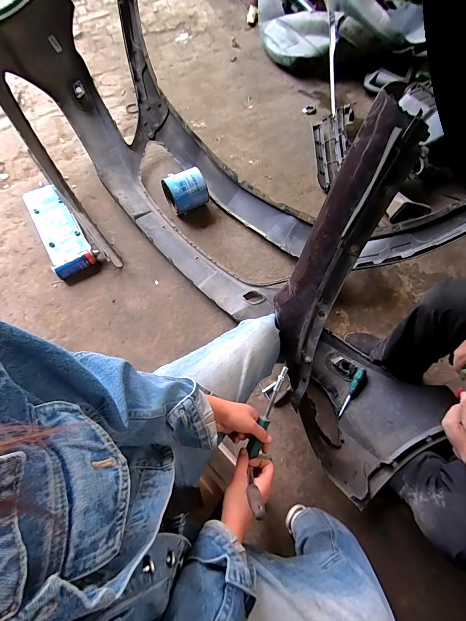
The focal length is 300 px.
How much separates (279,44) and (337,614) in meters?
2.293

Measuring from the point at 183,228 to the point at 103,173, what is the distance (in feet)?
1.376

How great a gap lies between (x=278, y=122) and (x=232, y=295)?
1.053m

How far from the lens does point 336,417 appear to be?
996 millimetres

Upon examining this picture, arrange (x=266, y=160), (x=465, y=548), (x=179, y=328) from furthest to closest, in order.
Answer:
(x=266, y=160), (x=179, y=328), (x=465, y=548)

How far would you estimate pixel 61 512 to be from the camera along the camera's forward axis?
205 mm

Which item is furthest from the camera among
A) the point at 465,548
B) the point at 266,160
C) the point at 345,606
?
the point at 266,160

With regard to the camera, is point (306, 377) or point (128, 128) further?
point (128, 128)

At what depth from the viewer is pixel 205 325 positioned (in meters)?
1.143

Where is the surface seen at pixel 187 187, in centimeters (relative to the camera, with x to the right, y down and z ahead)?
(-18.9, -51.3, 122.7)

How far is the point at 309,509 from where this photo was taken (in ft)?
2.842

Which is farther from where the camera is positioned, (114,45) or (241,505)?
(114,45)

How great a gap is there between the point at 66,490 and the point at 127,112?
1.897 m

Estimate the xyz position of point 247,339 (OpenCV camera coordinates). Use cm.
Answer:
(3.1, 6.0, 61.8)

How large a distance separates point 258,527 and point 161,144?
1.595 meters

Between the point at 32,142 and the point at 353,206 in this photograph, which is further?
the point at 32,142

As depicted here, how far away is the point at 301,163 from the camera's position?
4.686 ft

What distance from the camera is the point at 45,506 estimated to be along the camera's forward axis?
0.647 ft

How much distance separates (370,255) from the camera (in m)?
1.035

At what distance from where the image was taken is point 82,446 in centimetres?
24.2

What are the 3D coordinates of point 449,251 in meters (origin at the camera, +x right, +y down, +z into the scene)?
(0.919, -0.249, 1.253)

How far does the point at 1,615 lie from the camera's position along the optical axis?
0.451 feet

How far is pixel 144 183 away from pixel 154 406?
121.5cm
